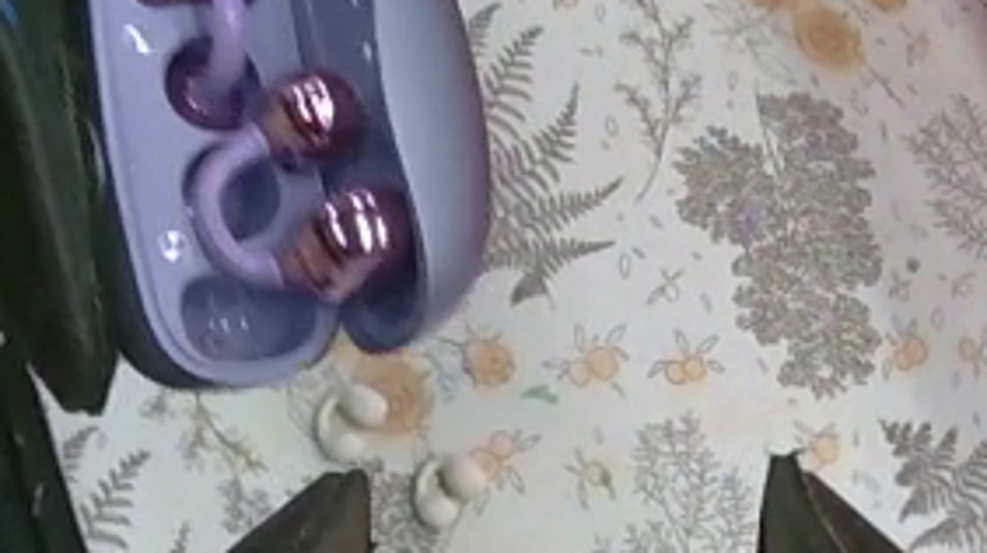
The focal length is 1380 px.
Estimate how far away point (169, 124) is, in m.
0.173
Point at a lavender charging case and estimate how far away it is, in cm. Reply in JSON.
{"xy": [355, 5], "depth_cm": 17.3}
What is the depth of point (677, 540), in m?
0.514
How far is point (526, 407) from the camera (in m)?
0.516
